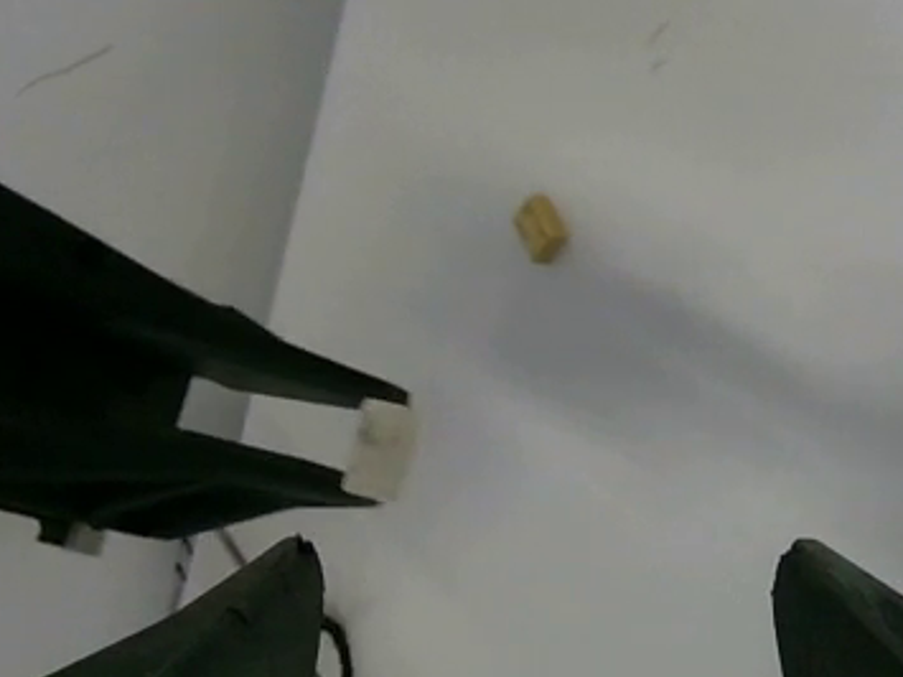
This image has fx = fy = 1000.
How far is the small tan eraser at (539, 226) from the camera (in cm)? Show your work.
Real span ~ 3.7 cm
Edges: (526, 199), (556, 258)
Span in the image = sqrt((556 - 526)**2 + (258 - 199)**2) = 66 px
Depth = focal length * real span / span in the image = 1000 * 3.7 / 66 = 56.1 cm
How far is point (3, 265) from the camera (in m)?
0.224
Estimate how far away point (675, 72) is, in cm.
47.9
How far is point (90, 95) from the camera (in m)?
0.747
